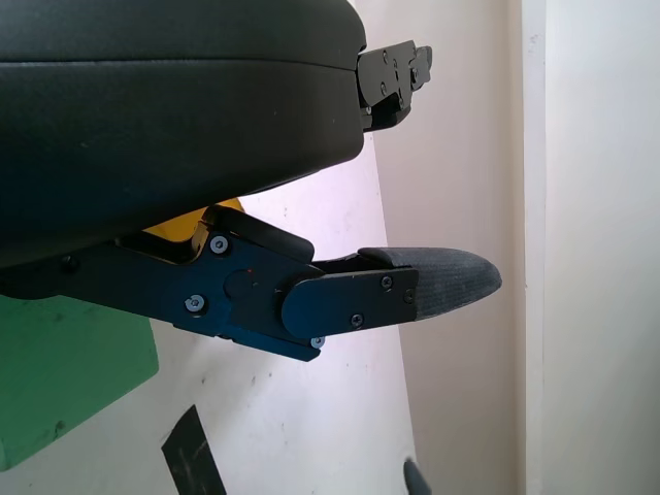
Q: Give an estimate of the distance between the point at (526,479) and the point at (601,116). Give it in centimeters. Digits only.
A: 56.0
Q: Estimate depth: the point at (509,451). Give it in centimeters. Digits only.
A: 67.1
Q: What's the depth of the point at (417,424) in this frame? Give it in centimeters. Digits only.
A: 69.6
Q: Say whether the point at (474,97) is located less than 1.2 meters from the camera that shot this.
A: yes
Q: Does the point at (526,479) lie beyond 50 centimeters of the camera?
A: yes
